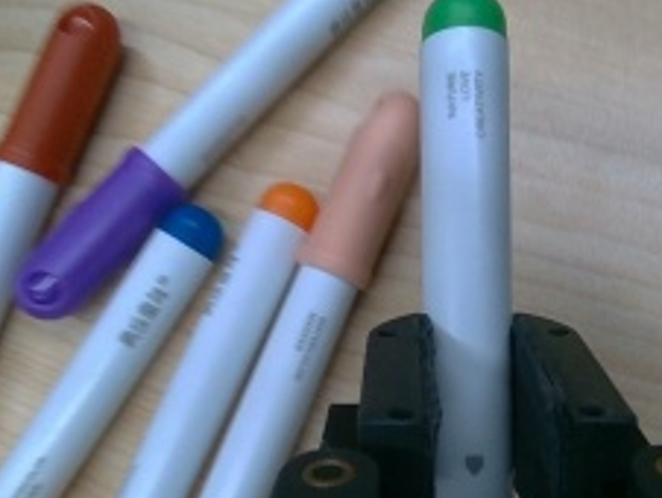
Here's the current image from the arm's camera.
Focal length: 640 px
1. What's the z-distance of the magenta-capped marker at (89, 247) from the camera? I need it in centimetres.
15.0 centimetres
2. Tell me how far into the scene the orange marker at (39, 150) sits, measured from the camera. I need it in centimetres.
15.5 centimetres
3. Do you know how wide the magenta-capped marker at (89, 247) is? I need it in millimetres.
17 millimetres
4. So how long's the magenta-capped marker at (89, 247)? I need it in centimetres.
4.6 centimetres
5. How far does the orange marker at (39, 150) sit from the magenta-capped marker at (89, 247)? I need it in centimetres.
2.9 centimetres
